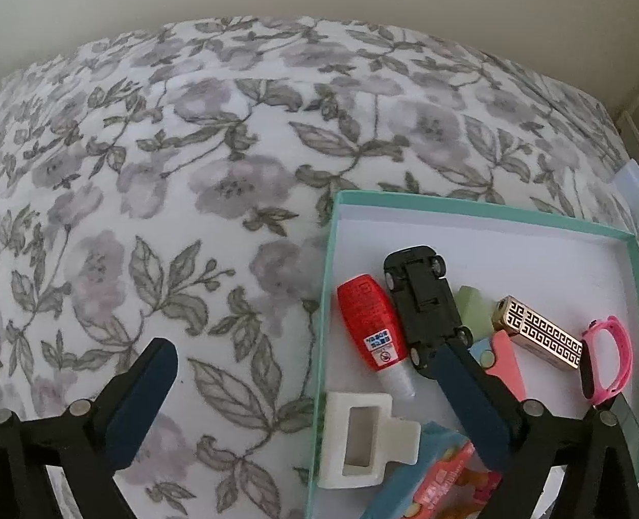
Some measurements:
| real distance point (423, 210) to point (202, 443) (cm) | 20.1 |
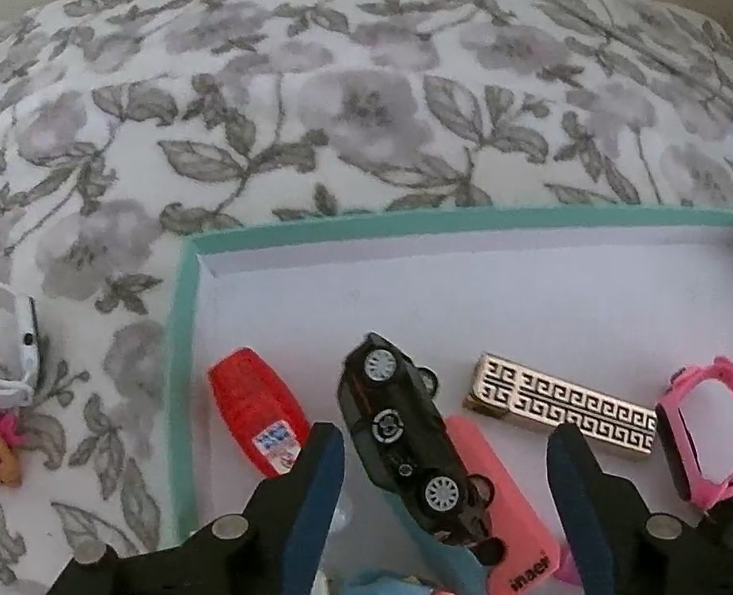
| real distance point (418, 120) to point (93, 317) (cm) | 19.9 |
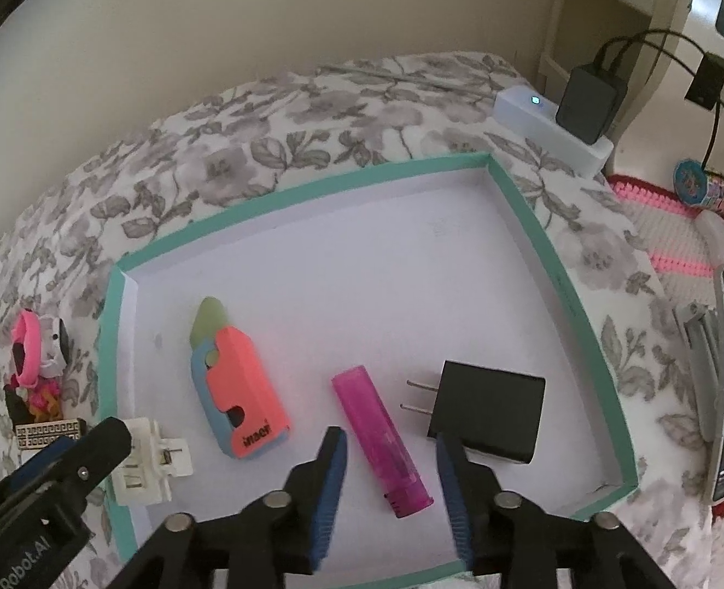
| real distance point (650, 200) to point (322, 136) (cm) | 32.6 |
